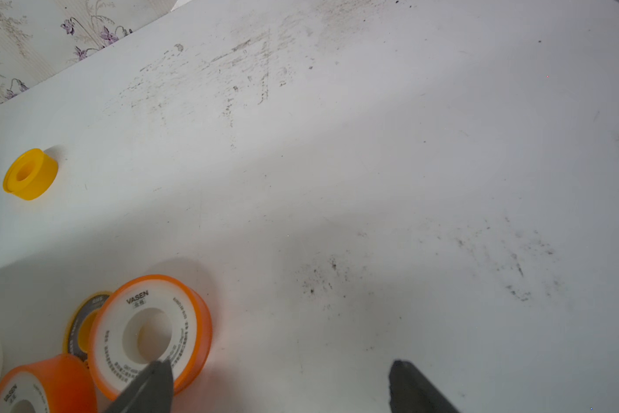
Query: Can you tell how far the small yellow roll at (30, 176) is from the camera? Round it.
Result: approx. 33 cm
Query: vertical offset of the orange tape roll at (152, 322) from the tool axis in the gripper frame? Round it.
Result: 7 cm down
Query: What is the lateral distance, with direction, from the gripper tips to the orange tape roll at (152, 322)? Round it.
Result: 9 cm left
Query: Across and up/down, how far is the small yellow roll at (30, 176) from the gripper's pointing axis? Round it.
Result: 27 cm left; 3 cm down
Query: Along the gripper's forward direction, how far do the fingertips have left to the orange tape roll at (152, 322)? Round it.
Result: approx. 9 cm
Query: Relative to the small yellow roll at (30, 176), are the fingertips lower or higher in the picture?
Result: lower
